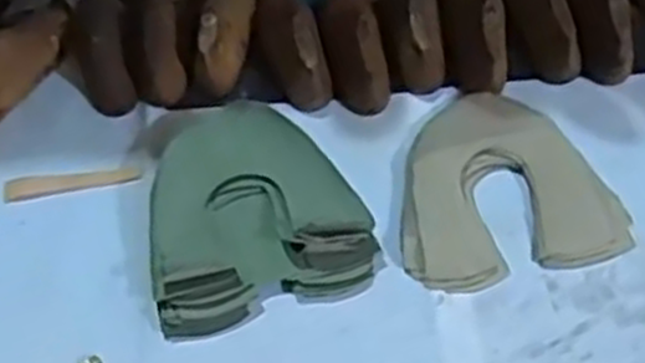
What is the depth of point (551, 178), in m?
0.725
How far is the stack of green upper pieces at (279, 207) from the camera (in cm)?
72.8
